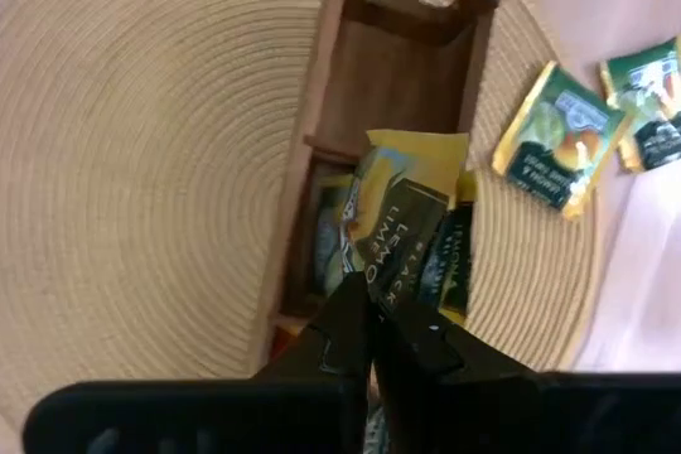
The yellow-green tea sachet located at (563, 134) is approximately 6.3cm in width.
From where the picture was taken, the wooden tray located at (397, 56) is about 22.1cm away.
